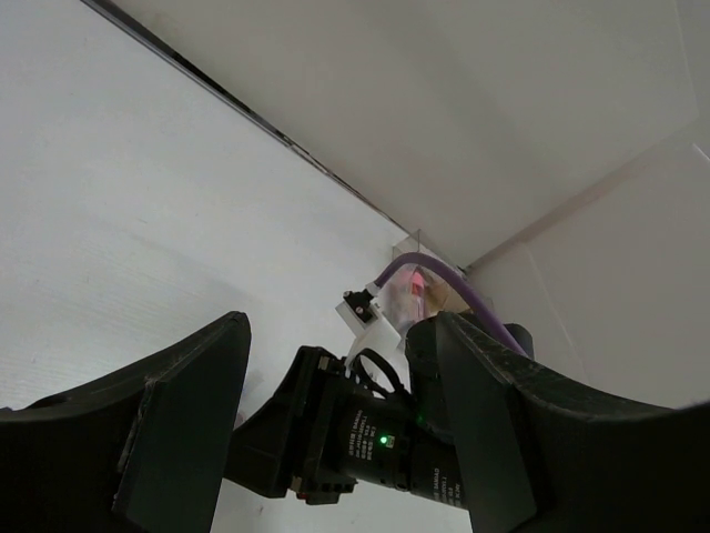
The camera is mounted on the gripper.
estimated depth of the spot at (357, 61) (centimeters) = 63
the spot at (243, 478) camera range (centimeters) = 29
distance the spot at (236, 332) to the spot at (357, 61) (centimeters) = 60
